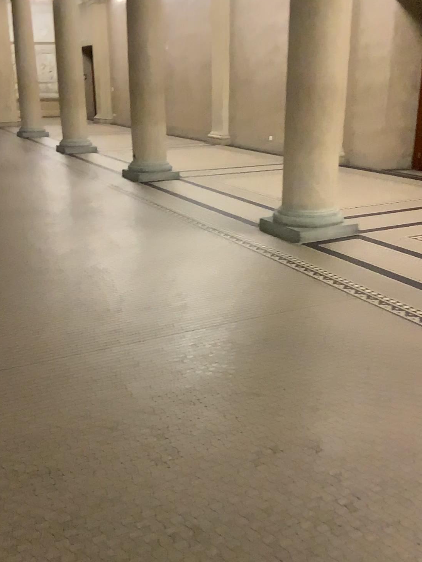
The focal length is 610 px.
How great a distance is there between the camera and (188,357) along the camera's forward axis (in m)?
3.44

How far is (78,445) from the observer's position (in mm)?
2620

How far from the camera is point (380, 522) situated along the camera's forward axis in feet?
7.12

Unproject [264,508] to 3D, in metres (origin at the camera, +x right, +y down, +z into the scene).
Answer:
(0.19, 0.83, 2.25)

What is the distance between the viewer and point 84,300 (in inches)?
167

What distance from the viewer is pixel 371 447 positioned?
261cm

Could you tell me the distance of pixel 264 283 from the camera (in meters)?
4.64

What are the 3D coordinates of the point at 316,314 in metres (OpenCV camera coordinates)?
(0.70, 0.22, 4.07)

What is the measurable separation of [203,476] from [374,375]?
4.07ft

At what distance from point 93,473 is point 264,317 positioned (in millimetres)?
1843

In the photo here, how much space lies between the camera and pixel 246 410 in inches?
114

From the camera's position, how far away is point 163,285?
14.9 ft

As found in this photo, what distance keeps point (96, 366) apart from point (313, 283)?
1.99 metres

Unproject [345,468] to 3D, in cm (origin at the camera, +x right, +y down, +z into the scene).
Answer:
(54, 75, 248)

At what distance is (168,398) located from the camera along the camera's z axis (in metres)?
3.01
